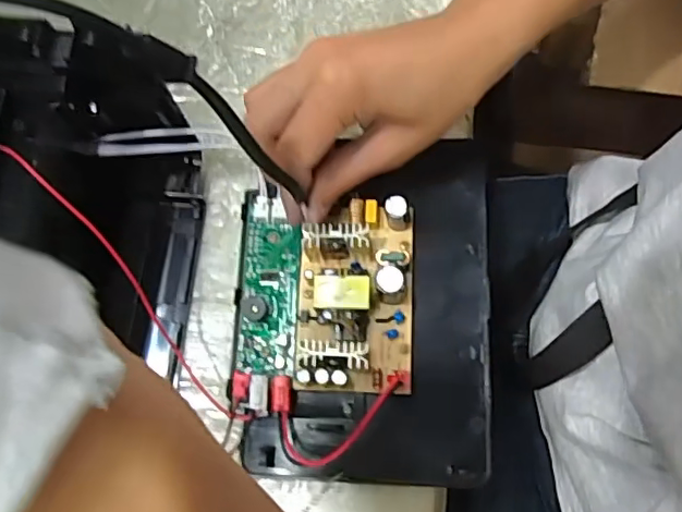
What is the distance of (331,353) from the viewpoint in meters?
0.295

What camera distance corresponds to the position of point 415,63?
273 mm

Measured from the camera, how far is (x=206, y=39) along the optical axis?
392 millimetres

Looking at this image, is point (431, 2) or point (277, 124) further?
point (431, 2)

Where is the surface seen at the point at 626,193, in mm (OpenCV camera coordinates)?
(217, -48, 464)

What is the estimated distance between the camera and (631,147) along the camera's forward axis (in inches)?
35.68

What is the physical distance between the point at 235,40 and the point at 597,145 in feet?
2.282

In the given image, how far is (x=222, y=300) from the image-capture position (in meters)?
0.351

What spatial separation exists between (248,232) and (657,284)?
21.5cm

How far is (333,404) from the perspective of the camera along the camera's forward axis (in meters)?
0.319

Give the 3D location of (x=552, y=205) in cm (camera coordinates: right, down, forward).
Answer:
(18.1, -4.3, 52.1)

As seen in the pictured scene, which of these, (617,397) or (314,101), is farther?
(617,397)

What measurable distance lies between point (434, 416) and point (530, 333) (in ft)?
0.564

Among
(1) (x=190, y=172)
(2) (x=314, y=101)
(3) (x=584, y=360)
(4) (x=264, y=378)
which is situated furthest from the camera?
(3) (x=584, y=360)

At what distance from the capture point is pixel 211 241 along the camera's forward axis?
1.181 ft

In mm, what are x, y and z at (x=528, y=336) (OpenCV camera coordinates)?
(145, 62, 471)

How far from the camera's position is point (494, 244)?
552mm

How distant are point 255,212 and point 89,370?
25.2 cm

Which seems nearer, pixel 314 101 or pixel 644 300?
pixel 314 101

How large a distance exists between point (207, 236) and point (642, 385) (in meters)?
0.259

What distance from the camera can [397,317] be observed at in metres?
0.320

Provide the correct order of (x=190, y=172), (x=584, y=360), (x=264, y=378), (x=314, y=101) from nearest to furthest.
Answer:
1. (x=314, y=101)
2. (x=264, y=378)
3. (x=190, y=172)
4. (x=584, y=360)

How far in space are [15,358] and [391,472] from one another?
0.257 m
